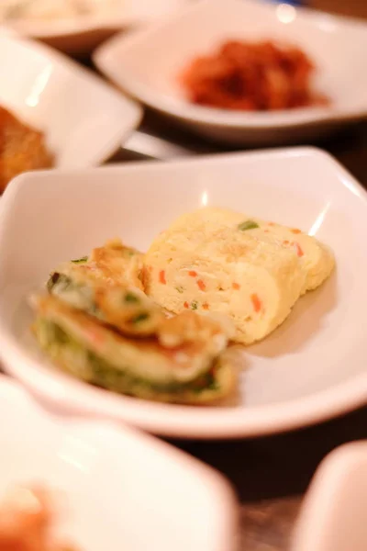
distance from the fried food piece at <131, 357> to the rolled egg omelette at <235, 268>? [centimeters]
5.8
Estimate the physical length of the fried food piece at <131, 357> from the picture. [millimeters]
54
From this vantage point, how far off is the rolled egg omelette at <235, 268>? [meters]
0.270
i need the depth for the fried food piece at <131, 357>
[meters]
0.226
